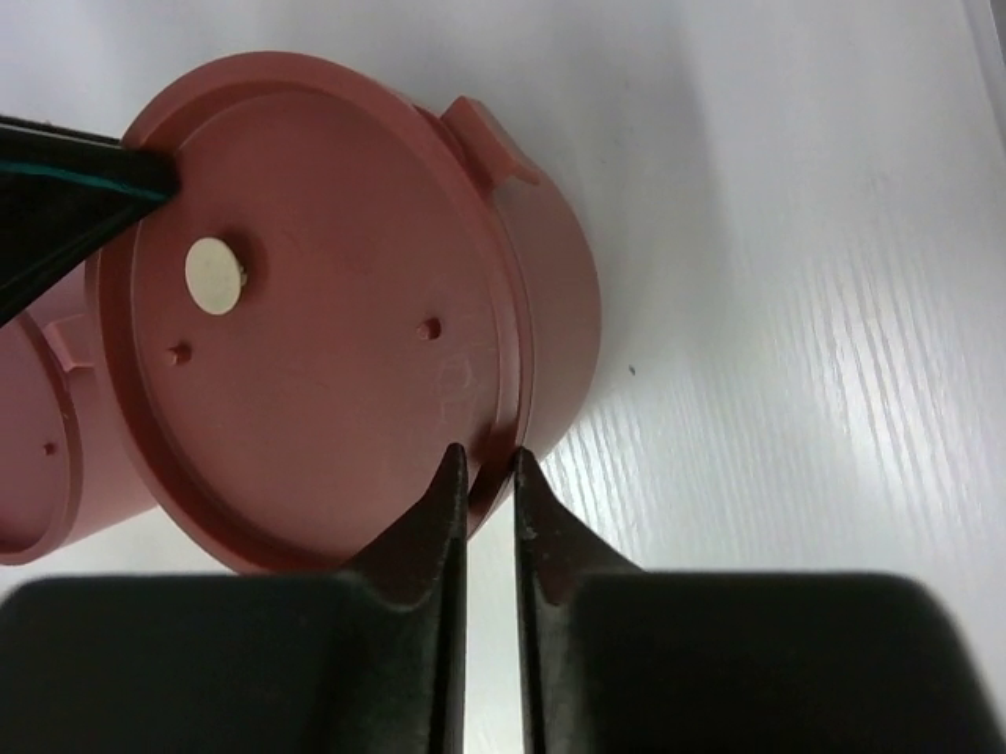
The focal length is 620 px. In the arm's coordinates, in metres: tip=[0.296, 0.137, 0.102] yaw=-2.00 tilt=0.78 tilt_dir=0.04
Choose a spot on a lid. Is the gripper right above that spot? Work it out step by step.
Lid: pixel (315, 299)
Going straight down, the gripper lands at: (492, 464)
Error right in the picture ≈ -0.053 m
Error up in the picture ≈ 0.039 m
Picture right, in the arm's axes = (cos(yaw), sin(yaw)) = (cos(-2.00), sin(-2.00)) = (-0.416, -0.909)
Picture up, in the arm's axes = (-sin(yaw), cos(yaw)) = (0.909, -0.416)
Move = error right × picture right + error up × picture up = -0.053 × (-0.416, -0.909) + 0.039 × (0.909, -0.416) = (0.057, 0.032) m
New position = tip + move = (0.296, 0.137) + (0.057, 0.032) = (0.353, 0.169) m
Distance to move = √(0.057² + 0.032²) = 0.065 m
Lined up (within 0.02 m)? 0.065 ≥ 0.02, so no
